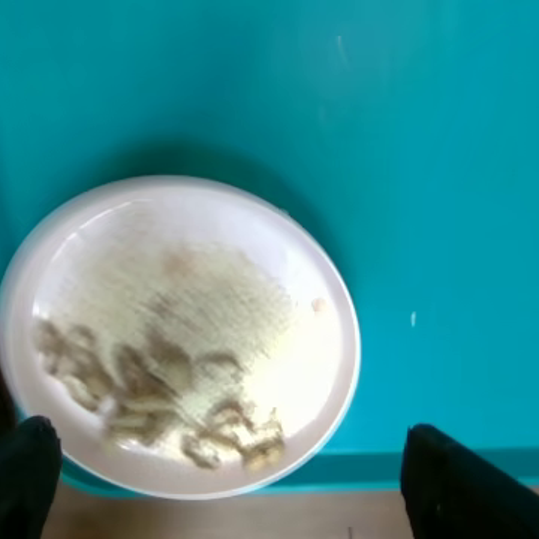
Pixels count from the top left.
[request] Where, right or left, would the tray at (472, 135) be in a top-bottom flipped copy of the picture?
[reply] right
[request] Would a gripper starting at the right edge of the image have less or more risk of hitting the tray at (472, 135) than one at the left edge?
[reply] more
[request] Is the bowl at (86, 285) farther from the left or right edge of the photo?
[reply] right
[request] With x growing to the right, is centre_x minus the bowl at (86, 285)'s x less than zero?
[reply] no
